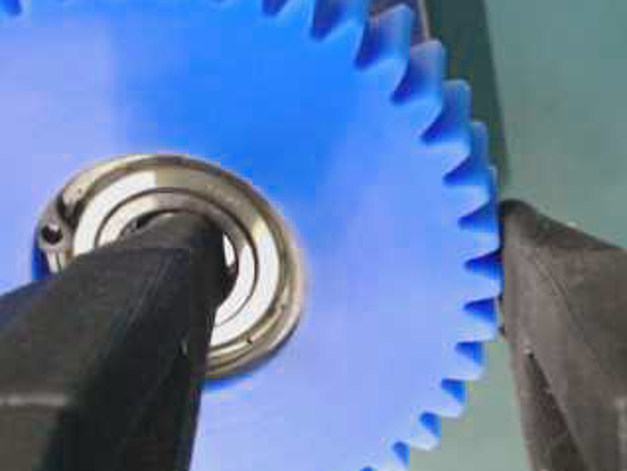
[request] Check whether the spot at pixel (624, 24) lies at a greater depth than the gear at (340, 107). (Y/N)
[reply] Y.
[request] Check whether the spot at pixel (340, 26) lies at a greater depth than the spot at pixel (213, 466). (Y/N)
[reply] N.
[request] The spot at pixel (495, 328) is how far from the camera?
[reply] ~15.8 cm.
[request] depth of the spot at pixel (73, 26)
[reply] ~14.3 cm.
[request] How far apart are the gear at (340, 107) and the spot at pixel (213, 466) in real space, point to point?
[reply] ~5.5 cm.
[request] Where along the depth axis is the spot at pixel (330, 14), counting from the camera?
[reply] ~14.8 cm.
